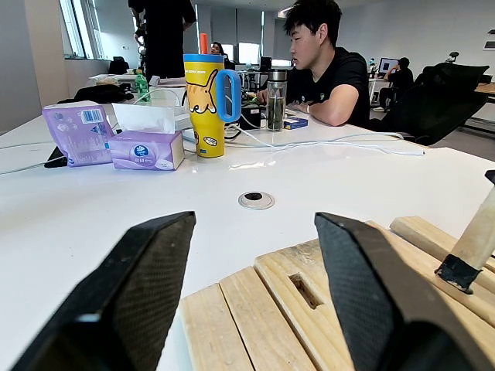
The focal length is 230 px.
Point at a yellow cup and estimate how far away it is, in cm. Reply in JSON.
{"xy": [205, 73], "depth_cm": 46.1}
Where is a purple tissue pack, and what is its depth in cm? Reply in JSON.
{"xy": [136, 150], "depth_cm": 44.9}
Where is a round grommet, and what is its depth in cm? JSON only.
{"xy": [251, 200], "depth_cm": 36.5}
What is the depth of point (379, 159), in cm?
56.3
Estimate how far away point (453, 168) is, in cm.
52.0
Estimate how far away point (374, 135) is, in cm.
76.1
